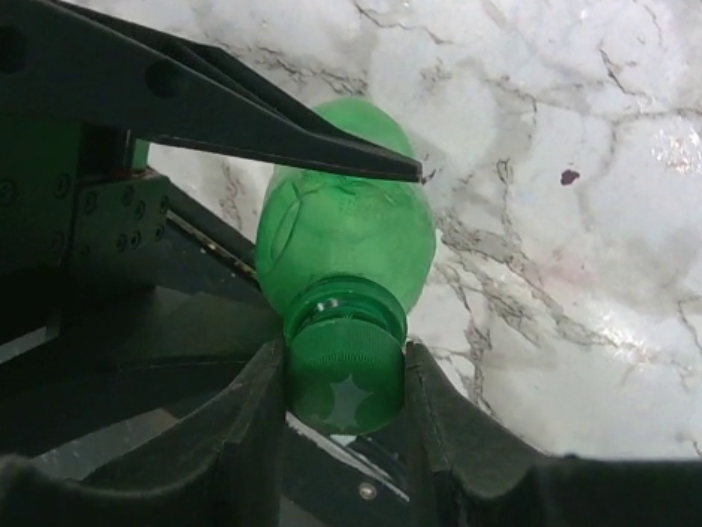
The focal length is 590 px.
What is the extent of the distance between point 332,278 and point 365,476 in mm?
271

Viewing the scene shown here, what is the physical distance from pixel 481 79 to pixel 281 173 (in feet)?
0.514

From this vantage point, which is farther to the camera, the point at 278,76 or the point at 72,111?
the point at 278,76

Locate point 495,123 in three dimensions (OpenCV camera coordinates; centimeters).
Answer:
(7.6, -7.4, 30.6)

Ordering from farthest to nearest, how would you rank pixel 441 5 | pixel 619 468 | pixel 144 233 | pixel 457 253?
pixel 457 253 > pixel 441 5 > pixel 144 233 > pixel 619 468

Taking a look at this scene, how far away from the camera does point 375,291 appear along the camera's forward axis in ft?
0.496

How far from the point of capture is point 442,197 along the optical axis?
1.067 feet

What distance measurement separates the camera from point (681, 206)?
290 mm

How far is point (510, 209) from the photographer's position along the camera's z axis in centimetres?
31.6

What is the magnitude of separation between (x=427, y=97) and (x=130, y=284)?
190mm

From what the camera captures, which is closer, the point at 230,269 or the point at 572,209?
the point at 572,209

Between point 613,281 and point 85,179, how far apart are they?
26.1 centimetres

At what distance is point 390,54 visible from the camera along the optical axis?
31.3cm

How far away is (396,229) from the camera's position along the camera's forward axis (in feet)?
0.569

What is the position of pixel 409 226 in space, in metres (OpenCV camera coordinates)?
(0.018, -0.011, 0.177)

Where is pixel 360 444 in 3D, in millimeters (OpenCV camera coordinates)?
(7, 120, 386)

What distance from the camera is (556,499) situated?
3.2 centimetres

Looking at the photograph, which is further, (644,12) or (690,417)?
(690,417)

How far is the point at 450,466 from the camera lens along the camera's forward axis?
7.1cm

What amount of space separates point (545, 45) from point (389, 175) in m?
0.167

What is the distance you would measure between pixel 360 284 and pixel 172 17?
0.262m

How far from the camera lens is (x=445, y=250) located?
0.333 metres

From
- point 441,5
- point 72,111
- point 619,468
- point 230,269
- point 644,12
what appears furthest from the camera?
point 230,269
